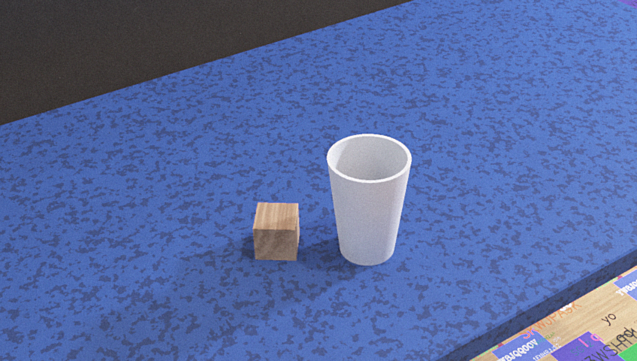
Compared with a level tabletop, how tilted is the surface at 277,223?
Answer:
0 degrees.
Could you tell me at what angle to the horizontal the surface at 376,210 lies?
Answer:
84 degrees.
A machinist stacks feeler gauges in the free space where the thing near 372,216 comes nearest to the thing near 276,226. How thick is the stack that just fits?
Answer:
3.6 centimetres.
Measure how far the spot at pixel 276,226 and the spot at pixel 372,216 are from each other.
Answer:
9.3 centimetres.
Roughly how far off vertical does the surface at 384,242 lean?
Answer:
6 degrees.
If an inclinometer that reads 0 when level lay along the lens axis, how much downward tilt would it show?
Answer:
37 degrees.
